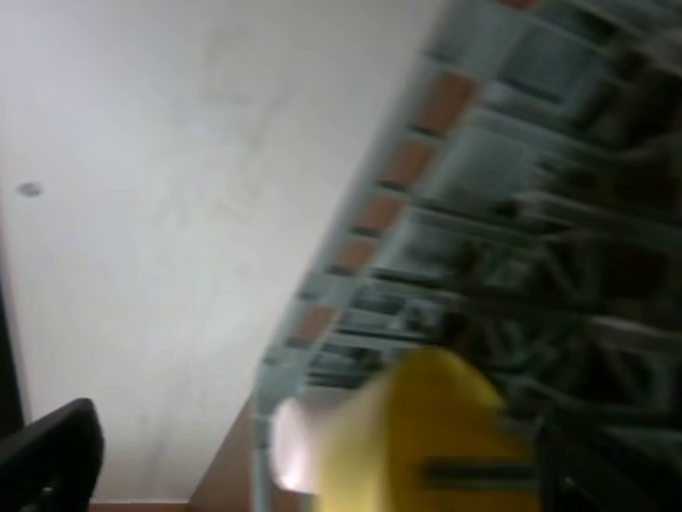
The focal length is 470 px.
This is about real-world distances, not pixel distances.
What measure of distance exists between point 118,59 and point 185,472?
99.2 centimetres

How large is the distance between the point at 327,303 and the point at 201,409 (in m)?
0.611

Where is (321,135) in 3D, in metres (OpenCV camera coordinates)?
(-0.020, -0.119, 0.461)

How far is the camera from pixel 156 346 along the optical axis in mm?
684

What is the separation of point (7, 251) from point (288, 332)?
14.37 inches

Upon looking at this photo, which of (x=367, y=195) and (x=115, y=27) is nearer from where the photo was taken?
(x=367, y=195)

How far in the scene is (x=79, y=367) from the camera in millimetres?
694

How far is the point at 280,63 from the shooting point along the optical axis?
0.399 meters

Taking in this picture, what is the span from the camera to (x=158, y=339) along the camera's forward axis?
0.671 metres

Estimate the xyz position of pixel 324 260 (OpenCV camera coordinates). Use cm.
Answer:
(-1.2, 0.3, 32.8)

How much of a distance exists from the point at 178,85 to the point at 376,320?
0.263 metres

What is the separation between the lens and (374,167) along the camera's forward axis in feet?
0.906

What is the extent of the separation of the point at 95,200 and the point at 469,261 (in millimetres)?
384

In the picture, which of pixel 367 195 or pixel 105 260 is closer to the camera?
pixel 367 195

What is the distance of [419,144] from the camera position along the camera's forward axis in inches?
10.36

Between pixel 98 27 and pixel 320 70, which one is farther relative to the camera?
pixel 320 70

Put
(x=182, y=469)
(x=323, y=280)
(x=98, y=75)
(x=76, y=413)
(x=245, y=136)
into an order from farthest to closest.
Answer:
(x=182, y=469) > (x=245, y=136) > (x=98, y=75) > (x=323, y=280) > (x=76, y=413)

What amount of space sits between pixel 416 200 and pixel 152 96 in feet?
0.861

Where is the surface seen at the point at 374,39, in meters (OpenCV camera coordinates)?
(0.028, -0.185, 0.399)

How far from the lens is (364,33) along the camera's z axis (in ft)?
1.293

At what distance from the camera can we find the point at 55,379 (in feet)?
2.322

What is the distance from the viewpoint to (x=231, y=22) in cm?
36.6

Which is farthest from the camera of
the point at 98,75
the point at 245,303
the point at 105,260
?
the point at 245,303
